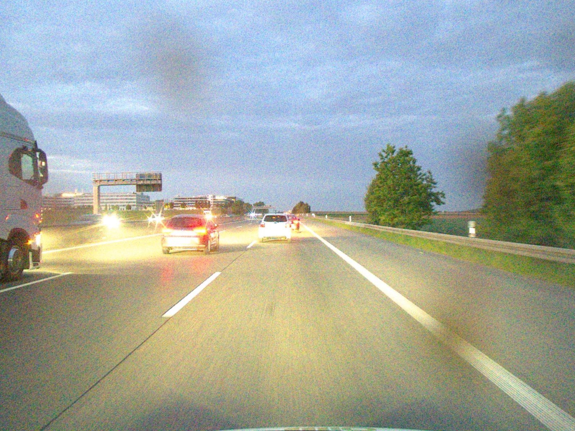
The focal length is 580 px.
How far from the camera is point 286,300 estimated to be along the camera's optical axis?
34.0ft

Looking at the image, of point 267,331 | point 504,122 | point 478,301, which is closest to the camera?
point 267,331

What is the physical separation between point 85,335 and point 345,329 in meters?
3.35

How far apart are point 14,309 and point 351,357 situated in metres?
5.84

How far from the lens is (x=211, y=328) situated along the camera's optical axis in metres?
7.82

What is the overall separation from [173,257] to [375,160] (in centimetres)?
3883

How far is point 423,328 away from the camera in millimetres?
7888

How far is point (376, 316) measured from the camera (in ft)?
28.7

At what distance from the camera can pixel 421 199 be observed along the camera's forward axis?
5132 centimetres

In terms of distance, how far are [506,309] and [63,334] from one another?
22.1 ft

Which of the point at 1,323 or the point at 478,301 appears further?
the point at 478,301

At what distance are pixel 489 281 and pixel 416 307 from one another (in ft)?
15.3

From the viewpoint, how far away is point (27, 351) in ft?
21.4

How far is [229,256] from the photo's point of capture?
20540 mm

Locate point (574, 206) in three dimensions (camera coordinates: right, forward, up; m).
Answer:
(8.66, 17.33, 0.27)

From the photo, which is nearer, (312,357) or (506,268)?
(312,357)

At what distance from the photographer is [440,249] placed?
23.7m

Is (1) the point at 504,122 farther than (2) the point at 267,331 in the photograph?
Yes

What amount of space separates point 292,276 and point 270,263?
13.1 feet

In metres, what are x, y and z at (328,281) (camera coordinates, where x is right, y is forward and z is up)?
(0.96, 13.46, -1.45)

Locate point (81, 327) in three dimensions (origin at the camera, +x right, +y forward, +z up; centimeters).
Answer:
(-278, 790, -144)

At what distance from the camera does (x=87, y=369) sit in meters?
5.78

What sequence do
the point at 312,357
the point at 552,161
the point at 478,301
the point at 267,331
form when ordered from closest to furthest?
1. the point at 312,357
2. the point at 267,331
3. the point at 478,301
4. the point at 552,161
